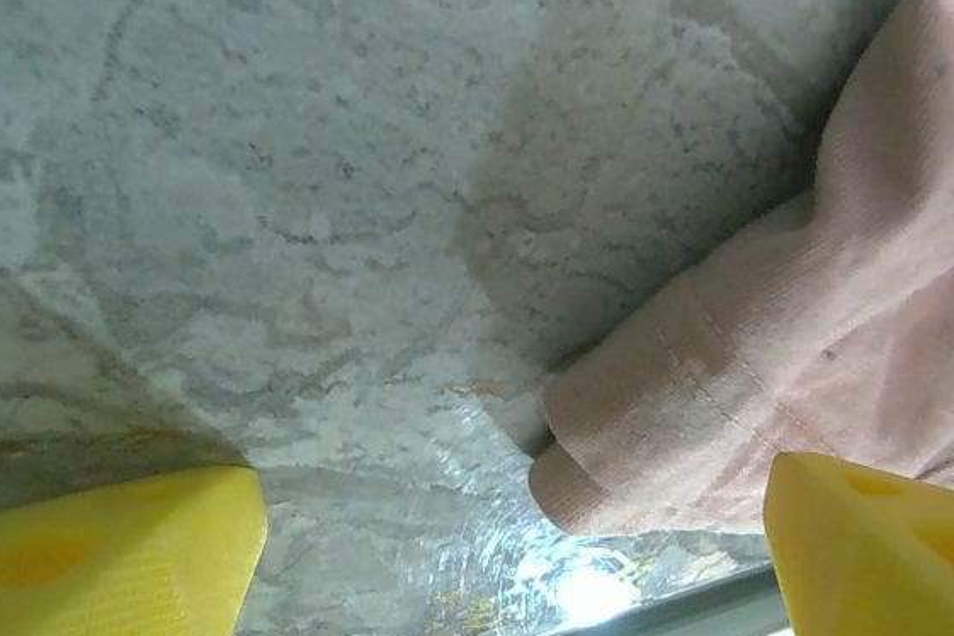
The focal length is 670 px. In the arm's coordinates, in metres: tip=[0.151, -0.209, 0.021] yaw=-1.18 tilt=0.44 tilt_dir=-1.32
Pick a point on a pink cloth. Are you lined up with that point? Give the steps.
Pink cloth: pixel (667, 412)
Spot straight below the gripper: (476, 433)
Offset right in the picture ≈ 0.025 m
Offset up in the picture ≈ 0.006 m
Picture right, in the arm's axes = (cos(yaw), sin(yaw)) = (cos(-1.18), sin(-1.18)) = (0.381, -0.925)
Picture up, in the arm's axes = (-sin(yaw), cos(yaw)) = (0.925, 0.381)
Move = offset right · picture right + offset up · picture up = 0.025 · (0.381, -0.925) + 0.006 · (0.925, 0.381) = (0.015, -0.021) m
New position = tip + move = (0.151, -0.209) + (0.015, -0.021) = (0.166, -0.230) m
Length of the move = √(0.015² + (-0.021)²) = 0.026 m
Lined up (within 0.02 m)? 0.026 ≥ 0.02, so no
